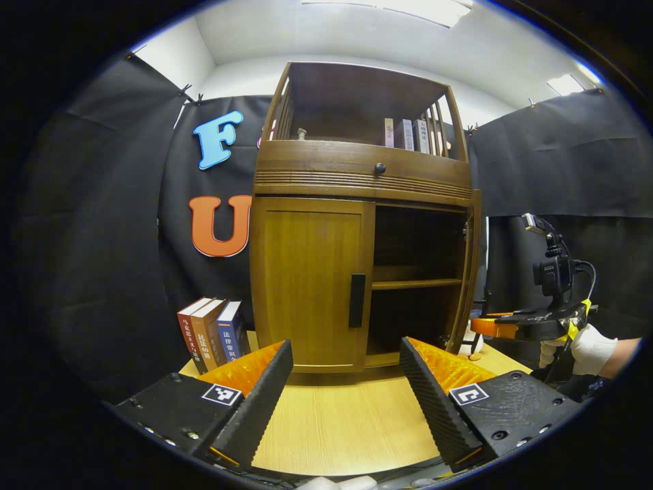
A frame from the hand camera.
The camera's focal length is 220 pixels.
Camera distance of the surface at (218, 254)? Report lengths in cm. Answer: Close to 90.1cm.
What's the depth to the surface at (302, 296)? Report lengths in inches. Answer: 19.8in or so.
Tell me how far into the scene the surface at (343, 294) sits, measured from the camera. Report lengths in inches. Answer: Close to 20.1in.
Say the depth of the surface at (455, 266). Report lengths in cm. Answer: The surface at (455, 266) sits about 57.5cm away.
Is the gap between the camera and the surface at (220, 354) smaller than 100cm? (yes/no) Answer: Yes.
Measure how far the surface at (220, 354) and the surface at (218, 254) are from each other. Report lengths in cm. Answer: Roughly 52.3cm.
